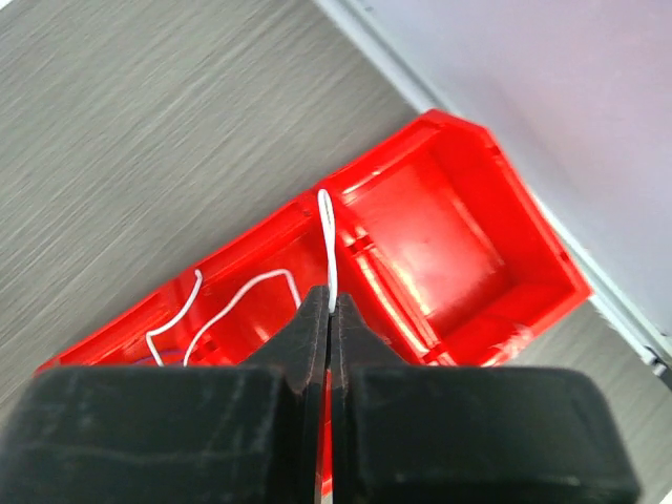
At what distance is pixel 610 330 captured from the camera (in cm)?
37.6

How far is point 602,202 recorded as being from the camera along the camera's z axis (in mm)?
330

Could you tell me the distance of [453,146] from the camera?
317 mm

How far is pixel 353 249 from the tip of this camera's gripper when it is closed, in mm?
124

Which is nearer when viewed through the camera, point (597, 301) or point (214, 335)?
point (214, 335)

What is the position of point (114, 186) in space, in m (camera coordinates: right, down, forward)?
(-0.182, -0.053, 0.333)

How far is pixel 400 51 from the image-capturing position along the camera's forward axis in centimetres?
36.5

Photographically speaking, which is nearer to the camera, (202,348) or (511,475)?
(511,475)

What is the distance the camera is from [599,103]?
270 mm

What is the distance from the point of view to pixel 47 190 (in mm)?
328

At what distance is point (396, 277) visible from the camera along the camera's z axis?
0.906 ft

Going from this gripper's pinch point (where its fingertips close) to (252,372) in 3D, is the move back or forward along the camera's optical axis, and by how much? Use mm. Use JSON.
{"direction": "back", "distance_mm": 114}

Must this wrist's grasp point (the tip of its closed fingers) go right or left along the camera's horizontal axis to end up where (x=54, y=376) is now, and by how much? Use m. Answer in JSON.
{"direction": "left", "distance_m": 0.021}

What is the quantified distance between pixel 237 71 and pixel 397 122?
14.3 centimetres

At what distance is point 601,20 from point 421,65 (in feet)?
0.521

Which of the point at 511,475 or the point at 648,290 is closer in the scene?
the point at 511,475

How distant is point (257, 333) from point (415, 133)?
0.203m

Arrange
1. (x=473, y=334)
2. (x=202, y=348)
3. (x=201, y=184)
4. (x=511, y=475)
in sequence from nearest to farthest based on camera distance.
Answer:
(x=511, y=475) < (x=202, y=348) < (x=473, y=334) < (x=201, y=184)

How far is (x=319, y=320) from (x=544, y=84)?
0.275 metres

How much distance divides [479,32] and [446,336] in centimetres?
24.1

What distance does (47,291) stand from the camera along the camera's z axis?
325 mm

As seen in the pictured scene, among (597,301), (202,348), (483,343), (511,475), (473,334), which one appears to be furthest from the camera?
(597,301)

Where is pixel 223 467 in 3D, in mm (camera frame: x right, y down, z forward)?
(-8, 16, 30)

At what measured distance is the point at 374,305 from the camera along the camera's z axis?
10.87 inches

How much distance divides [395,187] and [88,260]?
25.9cm

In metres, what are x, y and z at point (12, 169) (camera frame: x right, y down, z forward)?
(-0.261, -0.066, 0.326)

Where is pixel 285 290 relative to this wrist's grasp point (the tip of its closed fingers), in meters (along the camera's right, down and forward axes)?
(-0.040, 0.014, 0.190)
